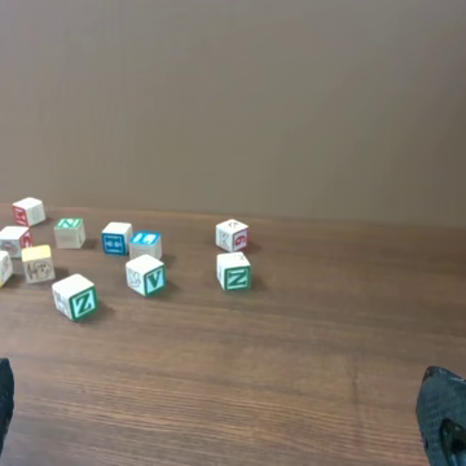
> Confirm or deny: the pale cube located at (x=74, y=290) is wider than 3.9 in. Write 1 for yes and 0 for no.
0
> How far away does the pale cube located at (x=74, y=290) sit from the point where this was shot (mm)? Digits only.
405
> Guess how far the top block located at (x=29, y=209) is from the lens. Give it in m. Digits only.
0.593
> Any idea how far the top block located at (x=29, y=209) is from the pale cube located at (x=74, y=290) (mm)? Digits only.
244
